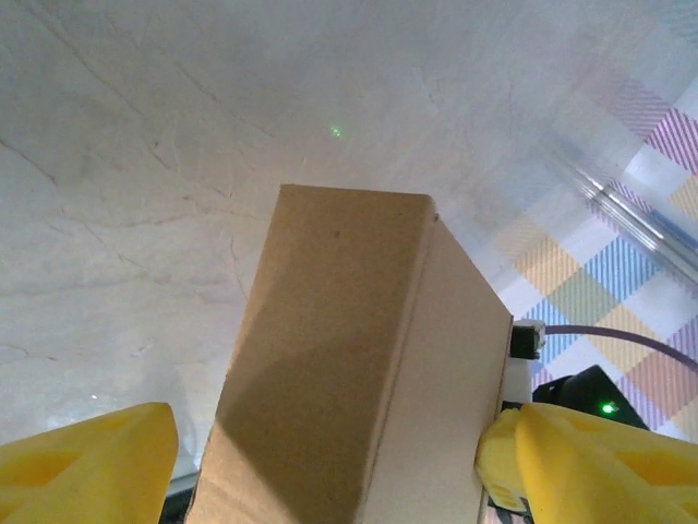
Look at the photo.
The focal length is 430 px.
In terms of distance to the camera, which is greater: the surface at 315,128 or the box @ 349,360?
Looks like the surface at 315,128.
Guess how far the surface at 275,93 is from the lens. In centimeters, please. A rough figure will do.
It's 13cm away.
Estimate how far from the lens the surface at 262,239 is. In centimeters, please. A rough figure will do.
18cm.
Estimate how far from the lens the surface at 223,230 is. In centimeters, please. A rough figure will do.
About 16cm.
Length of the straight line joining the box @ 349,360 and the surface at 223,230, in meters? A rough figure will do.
~0.09m
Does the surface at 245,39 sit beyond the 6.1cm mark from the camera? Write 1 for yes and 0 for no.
1
